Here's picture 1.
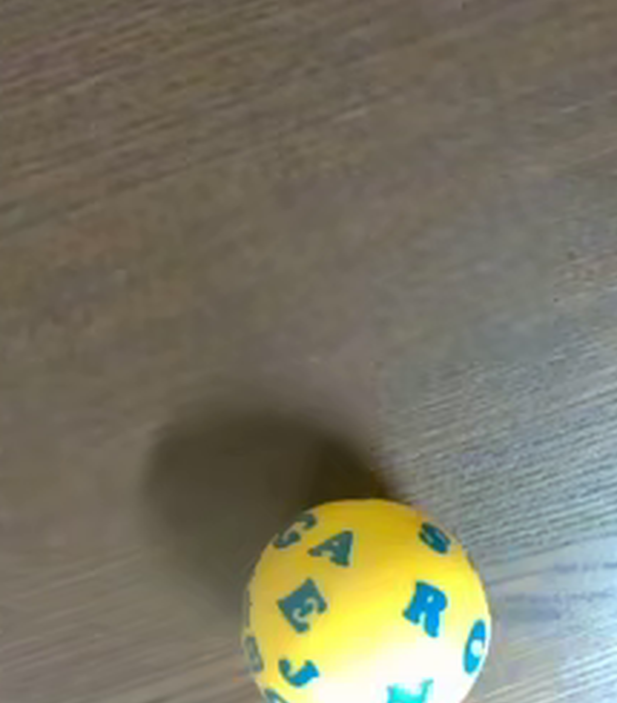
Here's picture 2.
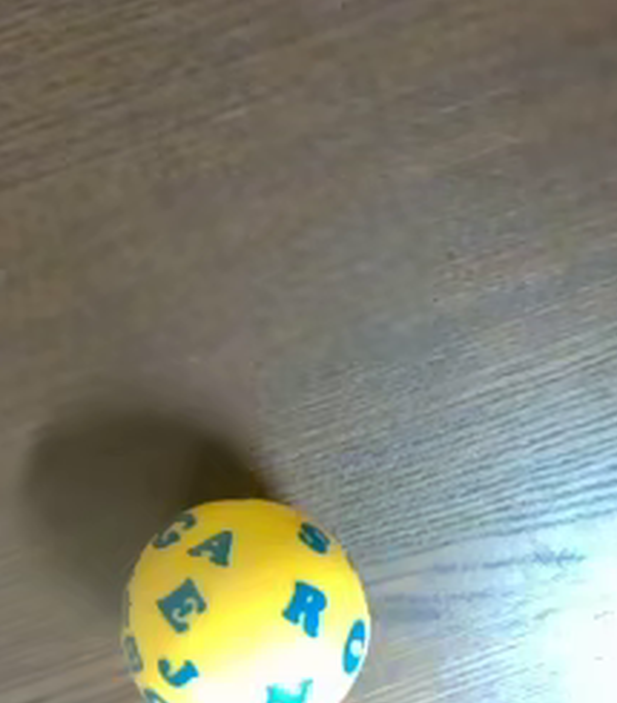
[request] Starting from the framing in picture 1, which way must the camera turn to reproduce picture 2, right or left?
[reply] right
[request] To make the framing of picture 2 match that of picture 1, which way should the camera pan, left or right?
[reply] left
